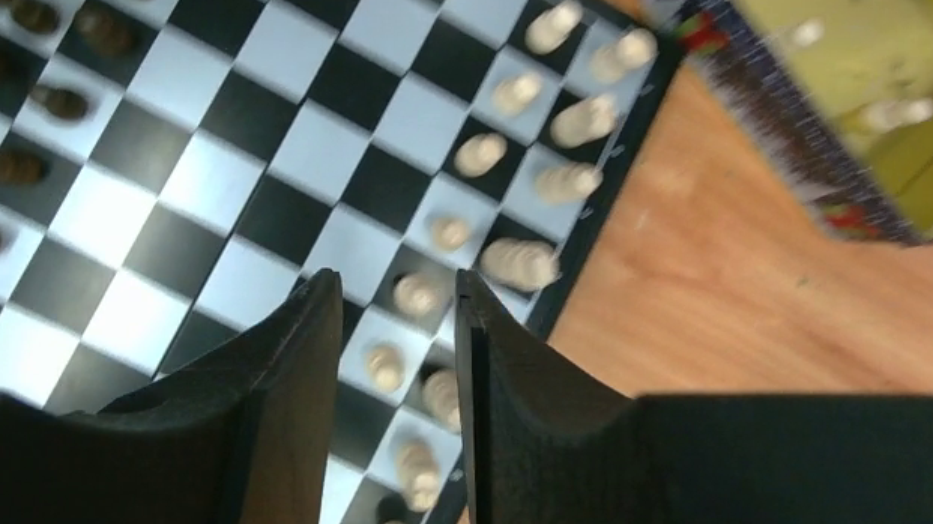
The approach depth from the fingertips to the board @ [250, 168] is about 10.0 cm.
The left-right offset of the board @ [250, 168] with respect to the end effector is 6.6 cm to the left.
